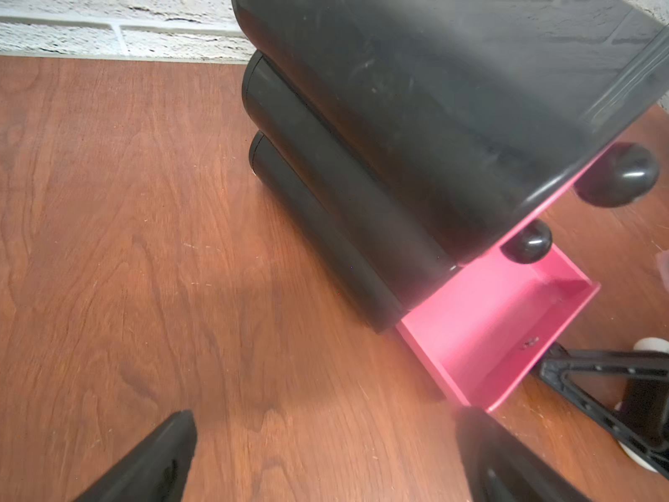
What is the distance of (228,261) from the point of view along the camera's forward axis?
9.92 inches

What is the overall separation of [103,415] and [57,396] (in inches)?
1.36

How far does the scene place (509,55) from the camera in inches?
4.72

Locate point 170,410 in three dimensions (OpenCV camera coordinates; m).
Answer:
(-0.117, 0.106, 0.195)

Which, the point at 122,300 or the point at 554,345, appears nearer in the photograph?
the point at 122,300

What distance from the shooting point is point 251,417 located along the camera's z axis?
202 mm

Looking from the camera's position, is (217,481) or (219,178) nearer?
(217,481)

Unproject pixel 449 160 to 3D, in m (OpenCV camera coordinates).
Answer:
(0.046, -0.034, 0.116)

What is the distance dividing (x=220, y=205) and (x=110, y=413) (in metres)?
0.18

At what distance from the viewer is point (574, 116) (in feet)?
0.35

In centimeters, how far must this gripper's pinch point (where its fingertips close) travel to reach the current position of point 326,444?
13.5

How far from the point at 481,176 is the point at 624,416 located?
234 millimetres

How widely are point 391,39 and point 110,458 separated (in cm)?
27.8

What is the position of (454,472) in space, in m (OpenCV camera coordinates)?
(0.090, 0.155, 0.209)

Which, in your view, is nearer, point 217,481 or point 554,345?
point 217,481

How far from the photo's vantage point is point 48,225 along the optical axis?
9.44 inches

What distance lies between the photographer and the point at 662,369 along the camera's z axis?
0.624 ft

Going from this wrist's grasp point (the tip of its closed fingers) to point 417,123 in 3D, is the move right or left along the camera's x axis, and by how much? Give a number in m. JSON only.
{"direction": "right", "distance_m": 0.037}

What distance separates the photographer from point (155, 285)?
0.23m

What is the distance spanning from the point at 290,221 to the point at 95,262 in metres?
0.17

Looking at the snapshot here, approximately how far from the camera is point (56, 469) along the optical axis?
171 millimetres

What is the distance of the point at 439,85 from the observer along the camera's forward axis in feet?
0.39

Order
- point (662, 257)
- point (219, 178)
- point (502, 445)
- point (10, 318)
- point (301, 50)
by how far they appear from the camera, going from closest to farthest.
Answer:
point (502, 445) → point (301, 50) → point (10, 318) → point (219, 178) → point (662, 257)

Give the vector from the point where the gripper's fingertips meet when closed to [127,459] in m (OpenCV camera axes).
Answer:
(-0.050, -0.004, -0.027)

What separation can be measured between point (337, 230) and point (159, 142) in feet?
0.75

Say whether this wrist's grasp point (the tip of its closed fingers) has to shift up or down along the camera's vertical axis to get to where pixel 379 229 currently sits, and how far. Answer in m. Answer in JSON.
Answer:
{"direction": "up", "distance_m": 0.064}

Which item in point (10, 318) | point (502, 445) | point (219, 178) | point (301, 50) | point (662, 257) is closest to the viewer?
point (502, 445)
